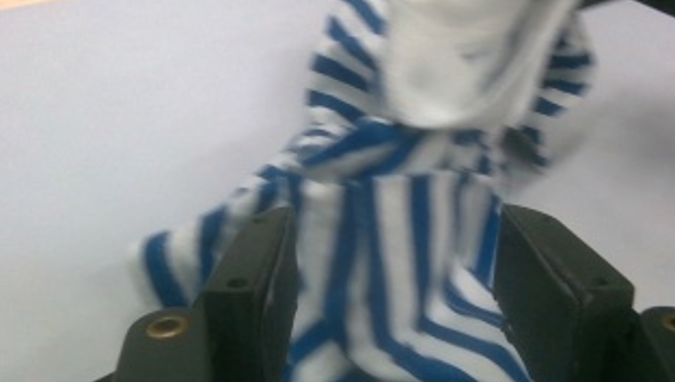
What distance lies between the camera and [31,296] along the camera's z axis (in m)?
0.18

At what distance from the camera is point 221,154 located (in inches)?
9.56

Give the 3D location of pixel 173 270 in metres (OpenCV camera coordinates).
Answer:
(-0.055, 0.027, 0.157)

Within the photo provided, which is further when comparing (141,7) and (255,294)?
(141,7)

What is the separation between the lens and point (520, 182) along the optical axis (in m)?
0.26

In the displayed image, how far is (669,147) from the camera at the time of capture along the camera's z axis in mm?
301

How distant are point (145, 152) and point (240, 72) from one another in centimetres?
8.6

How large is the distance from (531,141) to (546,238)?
0.20 meters

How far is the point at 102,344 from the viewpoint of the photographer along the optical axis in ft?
0.55

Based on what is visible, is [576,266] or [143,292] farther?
[143,292]

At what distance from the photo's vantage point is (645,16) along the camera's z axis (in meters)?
0.44

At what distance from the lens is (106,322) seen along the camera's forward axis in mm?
174

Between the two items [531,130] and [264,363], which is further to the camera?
[531,130]

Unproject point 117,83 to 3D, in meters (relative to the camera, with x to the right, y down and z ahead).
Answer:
(-0.125, -0.061, 0.272)

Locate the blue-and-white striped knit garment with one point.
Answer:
[402,311]

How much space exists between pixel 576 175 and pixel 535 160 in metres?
0.03

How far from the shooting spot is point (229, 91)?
10.99 inches

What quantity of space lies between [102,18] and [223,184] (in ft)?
0.57
